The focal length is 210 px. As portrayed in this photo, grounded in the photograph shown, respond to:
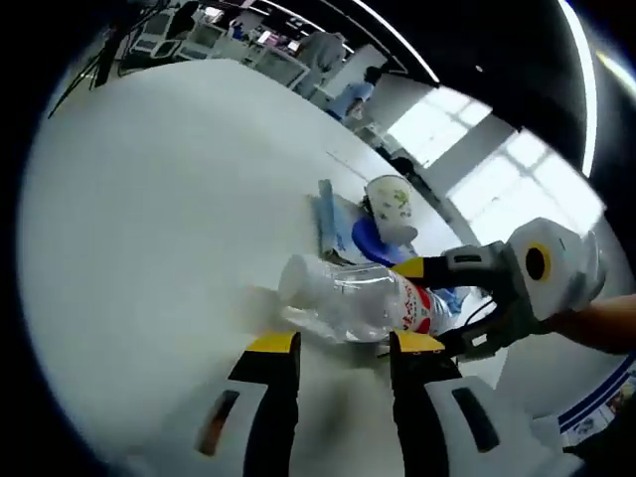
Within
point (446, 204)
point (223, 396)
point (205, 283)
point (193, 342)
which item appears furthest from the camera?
point (446, 204)

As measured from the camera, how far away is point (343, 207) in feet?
0.91

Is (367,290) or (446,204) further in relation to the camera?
(446,204)

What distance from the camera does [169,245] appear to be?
97 mm

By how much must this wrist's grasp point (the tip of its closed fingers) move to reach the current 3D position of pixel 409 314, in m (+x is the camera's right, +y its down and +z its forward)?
(0.052, -0.003, 0.010)

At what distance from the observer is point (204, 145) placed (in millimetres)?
168

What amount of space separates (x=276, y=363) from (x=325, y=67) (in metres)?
2.85

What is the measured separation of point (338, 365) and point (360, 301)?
57 millimetres

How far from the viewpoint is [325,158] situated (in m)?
0.39

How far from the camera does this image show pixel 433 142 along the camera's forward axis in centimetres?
317.2

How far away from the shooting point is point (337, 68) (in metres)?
3.94

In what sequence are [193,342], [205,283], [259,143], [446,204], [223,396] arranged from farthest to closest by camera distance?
[446,204] → [259,143] → [205,283] → [193,342] → [223,396]

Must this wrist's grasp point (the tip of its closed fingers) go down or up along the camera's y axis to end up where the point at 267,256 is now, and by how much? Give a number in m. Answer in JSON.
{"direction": "up", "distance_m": 0.042}

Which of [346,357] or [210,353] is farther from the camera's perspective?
[346,357]

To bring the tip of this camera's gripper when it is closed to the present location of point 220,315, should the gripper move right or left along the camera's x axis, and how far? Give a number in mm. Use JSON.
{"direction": "left", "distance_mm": 64}

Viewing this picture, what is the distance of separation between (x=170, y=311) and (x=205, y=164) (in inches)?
5.44

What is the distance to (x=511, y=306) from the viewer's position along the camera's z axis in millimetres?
126

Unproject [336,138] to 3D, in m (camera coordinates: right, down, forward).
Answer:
(-0.006, -0.326, 0.585)

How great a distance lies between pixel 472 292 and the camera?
0.74 metres

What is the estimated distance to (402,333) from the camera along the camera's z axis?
0.333ft

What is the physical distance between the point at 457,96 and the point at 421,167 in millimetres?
1932

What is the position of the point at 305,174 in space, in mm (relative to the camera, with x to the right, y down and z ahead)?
(-46, -100, 283)

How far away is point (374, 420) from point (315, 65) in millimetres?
2849

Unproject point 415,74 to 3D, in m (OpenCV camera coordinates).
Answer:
(1.960, -4.340, 3.739)

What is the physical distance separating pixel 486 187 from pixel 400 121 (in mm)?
2581

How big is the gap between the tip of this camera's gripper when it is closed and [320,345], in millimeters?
25

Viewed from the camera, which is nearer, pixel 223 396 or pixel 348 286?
pixel 223 396
